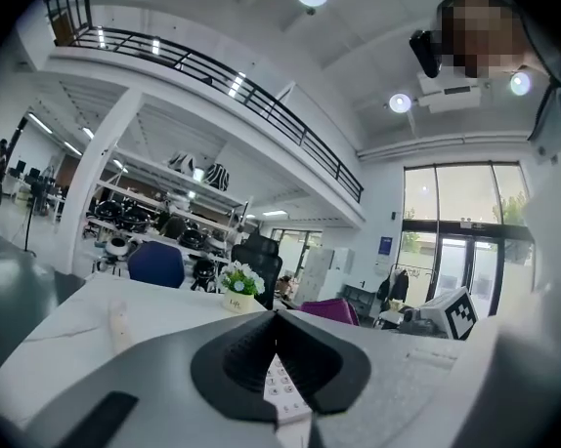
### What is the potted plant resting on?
The potted plant is on the white table.

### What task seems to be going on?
Grasping

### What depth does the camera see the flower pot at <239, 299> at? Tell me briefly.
That's 0.5 meters.

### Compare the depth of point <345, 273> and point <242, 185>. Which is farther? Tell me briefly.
Point <242, 185>.

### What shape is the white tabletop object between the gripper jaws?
It looks like a long, flat rectangular bar with buttons.

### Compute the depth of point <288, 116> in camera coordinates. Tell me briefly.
That's 2.7 meters.

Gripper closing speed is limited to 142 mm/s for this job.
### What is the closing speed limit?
142 mm/s

